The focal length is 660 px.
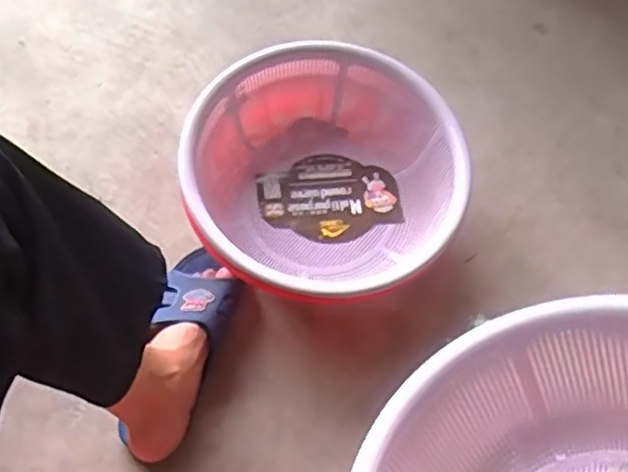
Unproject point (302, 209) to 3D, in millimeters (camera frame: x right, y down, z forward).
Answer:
(-15, -35, 874)

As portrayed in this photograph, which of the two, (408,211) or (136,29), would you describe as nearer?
(408,211)

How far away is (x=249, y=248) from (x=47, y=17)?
0.554 metres

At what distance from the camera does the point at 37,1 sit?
3.512 ft

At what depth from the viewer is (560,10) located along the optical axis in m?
1.110

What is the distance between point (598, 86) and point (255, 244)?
1.997ft

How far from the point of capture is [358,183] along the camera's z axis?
0.888 m

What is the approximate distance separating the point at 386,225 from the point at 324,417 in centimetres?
26.3

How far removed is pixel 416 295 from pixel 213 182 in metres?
0.308

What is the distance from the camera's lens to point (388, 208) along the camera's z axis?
889mm

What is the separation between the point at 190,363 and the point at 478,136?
53.8 cm

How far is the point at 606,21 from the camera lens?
110.3 cm

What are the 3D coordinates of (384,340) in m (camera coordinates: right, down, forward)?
(0.089, 0.132, 0.826)

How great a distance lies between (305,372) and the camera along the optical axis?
79.6 centimetres

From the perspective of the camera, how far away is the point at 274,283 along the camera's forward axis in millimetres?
759

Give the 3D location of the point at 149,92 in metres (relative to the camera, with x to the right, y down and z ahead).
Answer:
(-0.247, -0.215, 0.985)

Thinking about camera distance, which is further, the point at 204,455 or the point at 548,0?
the point at 548,0

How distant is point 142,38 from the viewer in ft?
3.445

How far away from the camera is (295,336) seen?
31.90 inches

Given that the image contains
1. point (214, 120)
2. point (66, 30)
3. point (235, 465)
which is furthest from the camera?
point (66, 30)

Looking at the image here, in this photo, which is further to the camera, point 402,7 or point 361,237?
point 402,7

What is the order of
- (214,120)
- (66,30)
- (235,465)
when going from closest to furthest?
(235,465), (214,120), (66,30)

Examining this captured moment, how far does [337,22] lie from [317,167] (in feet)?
1.079
